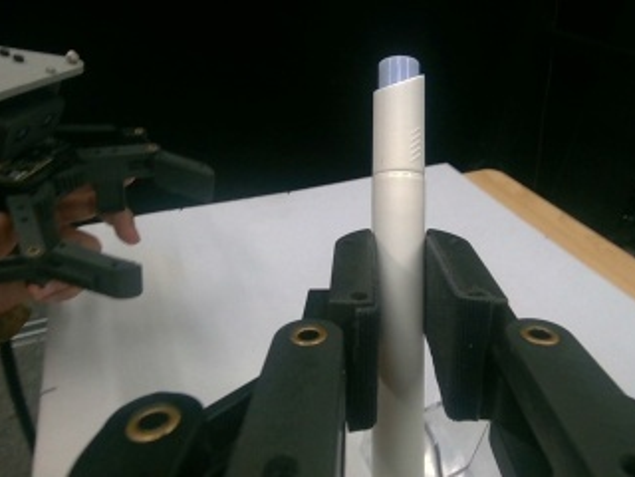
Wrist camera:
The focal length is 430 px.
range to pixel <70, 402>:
30.7 centimeters
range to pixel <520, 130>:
137.7 centimeters
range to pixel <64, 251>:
22.5 centimeters
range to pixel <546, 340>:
6.4 centimeters
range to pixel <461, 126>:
124.8 centimeters
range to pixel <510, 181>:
64.6 centimeters
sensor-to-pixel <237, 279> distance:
41.6 centimeters
